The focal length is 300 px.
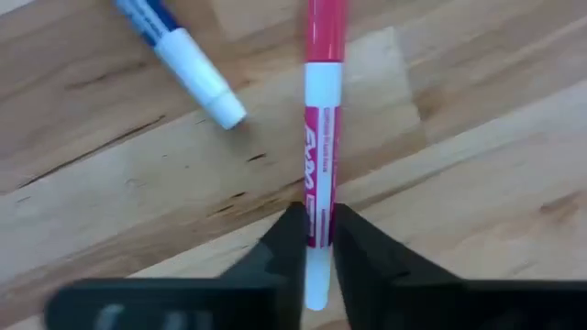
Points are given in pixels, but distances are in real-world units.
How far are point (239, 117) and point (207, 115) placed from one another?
11 millimetres

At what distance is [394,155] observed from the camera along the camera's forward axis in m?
0.099

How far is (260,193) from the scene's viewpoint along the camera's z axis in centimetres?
9.8

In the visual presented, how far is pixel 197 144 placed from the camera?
0.090 m

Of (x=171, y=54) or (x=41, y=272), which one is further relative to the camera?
(x=41, y=272)

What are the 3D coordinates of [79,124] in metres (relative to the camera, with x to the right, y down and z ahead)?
(-0.062, -0.013, 0.085)

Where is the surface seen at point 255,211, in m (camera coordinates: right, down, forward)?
(-0.013, 0.015, 0.100)

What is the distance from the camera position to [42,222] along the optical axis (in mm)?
93

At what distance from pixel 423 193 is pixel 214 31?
85mm

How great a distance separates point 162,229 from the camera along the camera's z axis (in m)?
0.099

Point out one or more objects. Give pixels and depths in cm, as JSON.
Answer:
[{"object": "wooden table", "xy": [477, 183], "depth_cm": 10.6}, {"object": "pink marker", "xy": [320, 146], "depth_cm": 8.2}]

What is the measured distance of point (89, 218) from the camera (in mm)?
95

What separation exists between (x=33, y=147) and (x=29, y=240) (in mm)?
32

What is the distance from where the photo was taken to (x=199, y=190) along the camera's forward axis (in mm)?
95

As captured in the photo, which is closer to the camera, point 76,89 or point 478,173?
point 76,89

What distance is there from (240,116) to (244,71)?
13 mm

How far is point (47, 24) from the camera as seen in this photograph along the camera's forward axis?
0.249 feet
